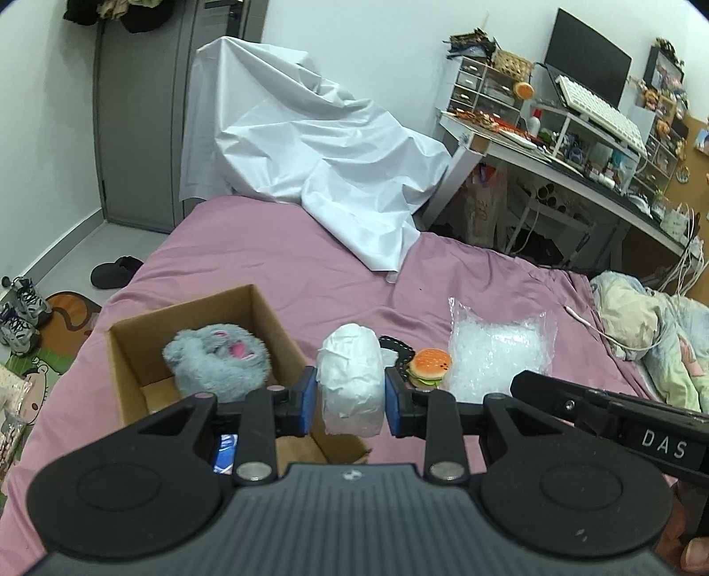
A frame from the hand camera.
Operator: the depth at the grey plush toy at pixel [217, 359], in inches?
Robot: 10.5 in
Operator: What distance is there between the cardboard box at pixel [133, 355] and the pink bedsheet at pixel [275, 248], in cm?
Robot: 29.8 cm
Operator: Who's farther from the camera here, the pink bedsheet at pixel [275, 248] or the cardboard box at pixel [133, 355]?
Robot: the pink bedsheet
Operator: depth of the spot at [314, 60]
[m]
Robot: 0.834 m
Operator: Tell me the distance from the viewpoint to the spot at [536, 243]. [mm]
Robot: 1049 mm
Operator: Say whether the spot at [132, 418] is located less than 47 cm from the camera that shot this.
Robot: yes
